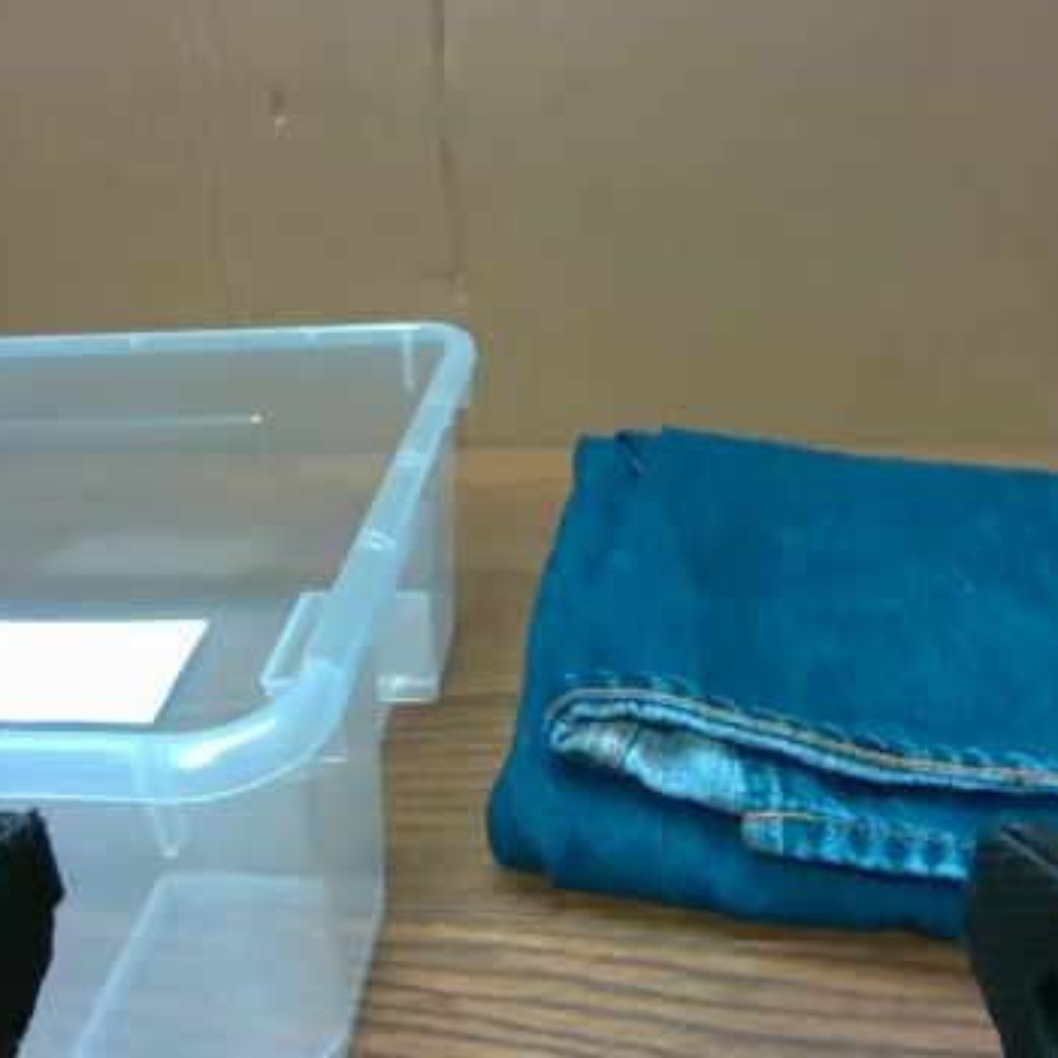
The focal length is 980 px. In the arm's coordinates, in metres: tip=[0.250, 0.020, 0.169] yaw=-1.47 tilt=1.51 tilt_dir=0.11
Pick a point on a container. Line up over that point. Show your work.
Container: pixel (143, 479)
Going straight down, the gripper lands: below the image
Offset right in the image: about -0.181 m
Offset up in the image: about 0.345 m
Image right, in the arm's axes = (cos(yaw), sin(yaw)) = (cos(-1.47), sin(-1.47)) = (0.101, -0.995)
Image up, in the arm's axes = (-sin(yaw), cos(yaw)) = (0.995, 0.101)
Move = offset right * image right + offset up * image up = -0.181 * (0.101, -0.995) + 0.345 * (0.995, 0.101) = (0.325, 0.215) m
New position = tip + move = (0.250, 0.020) + (0.325, 0.215) = (0.575, 0.235) m
Distance to move = sqrt(0.325^2 + 0.215^2) = 0.390 m
Lined up before moving (within 0.02 m)? 0.390 >= 0.02, so no
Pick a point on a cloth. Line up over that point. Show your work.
Cloth: pixel (875, 654)
Going straight down, the gripper lands: below the image
Offset right in the image: about 0.119 m
Offset up in the image: about 0.212 m
Image right, in the arm's axes = (cos(yaw), sin(yaw)) = (cos(-1.47), sin(-1.47)) = (0.101, -0.995)
Image up, in the arm's axes = (-sin(yaw), cos(yaw)) = (0.995, 0.101)
Move = offset right * image right + offset up * image up = 0.119 * (0.101, -0.995) + 0.212 * (0.995, 0.101) = (0.223, -0.097) m
New position = tip + move = (0.250, 0.020) + (0.223, -0.097) = (0.473, -0.077) m
Distance to move = sqrt(0.223^2 + (-0.097)^2) = 0.243 m
Lined up before moving (within 0.02 m)? 0.243 >= 0.02, so no
